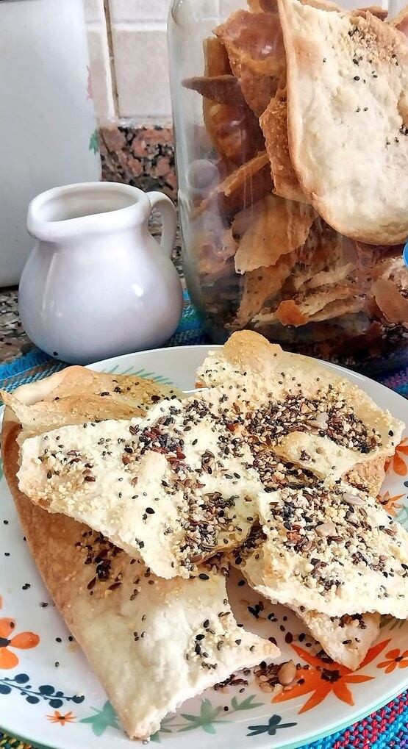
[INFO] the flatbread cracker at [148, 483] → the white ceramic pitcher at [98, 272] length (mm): 163
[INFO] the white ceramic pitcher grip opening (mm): 94
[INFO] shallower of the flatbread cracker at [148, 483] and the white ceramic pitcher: flatbread cracker
